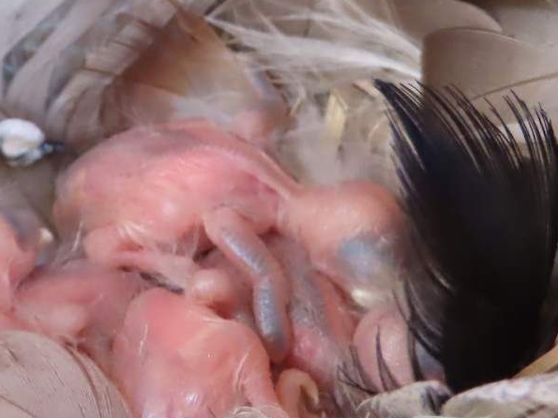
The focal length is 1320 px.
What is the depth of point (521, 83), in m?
0.115
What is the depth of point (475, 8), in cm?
11.7
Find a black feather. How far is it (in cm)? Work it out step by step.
Pixel: (482, 231)
Opposite edges: (461, 94), (500, 378)
Apparent size = √((500 - 461)² + (378 - 94)²) = 287 px
Real size ≈ 2.2 cm
Distance from the camera = focal length · real size / apparent size = 1320 · 2.2 / 287 = 10.1 cm
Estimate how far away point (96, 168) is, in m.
0.126
